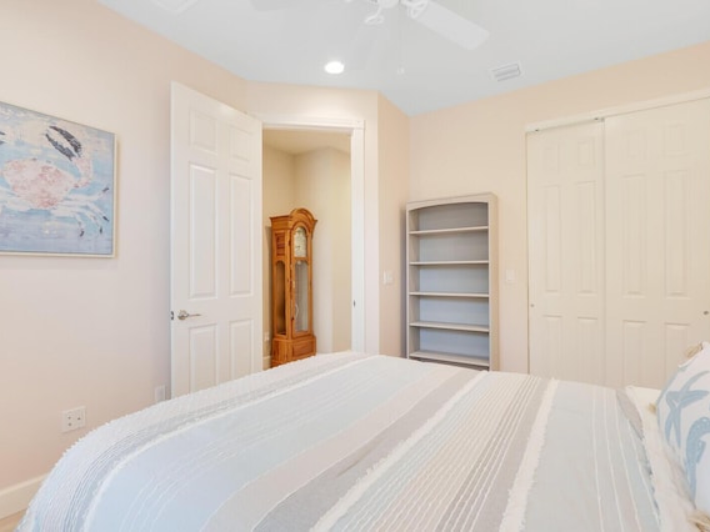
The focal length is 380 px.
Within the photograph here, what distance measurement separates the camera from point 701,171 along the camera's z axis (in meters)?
2.59

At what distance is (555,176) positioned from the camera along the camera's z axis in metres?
3.06

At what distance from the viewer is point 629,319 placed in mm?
2792

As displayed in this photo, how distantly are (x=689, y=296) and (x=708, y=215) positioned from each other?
0.54 m

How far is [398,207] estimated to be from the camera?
3.46 metres

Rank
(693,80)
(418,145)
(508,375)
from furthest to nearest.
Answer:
(418,145), (693,80), (508,375)

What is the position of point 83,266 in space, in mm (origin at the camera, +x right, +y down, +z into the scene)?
(-1466, 2, 1975)

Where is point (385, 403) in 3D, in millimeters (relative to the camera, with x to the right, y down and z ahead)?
(103, 475, 1314)

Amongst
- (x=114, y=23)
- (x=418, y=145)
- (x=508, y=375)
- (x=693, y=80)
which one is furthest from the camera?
(x=418, y=145)

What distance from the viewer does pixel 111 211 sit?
6.84ft

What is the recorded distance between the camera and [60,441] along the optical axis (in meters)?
1.89

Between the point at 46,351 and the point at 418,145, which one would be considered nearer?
the point at 46,351

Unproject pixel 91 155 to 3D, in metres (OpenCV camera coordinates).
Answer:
(-1.43, -0.60, 2.00)

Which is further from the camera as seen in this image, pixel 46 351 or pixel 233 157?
pixel 233 157

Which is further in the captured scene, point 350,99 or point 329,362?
point 350,99

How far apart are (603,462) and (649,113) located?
2.79 metres

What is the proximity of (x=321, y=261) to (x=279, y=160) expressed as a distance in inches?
54.3

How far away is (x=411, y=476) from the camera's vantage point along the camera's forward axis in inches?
33.8

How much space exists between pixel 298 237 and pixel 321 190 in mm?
711

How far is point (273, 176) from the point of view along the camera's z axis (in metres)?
4.60

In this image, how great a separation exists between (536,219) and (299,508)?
118 inches

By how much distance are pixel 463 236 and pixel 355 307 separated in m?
1.18

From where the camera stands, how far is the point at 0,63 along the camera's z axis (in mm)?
1687
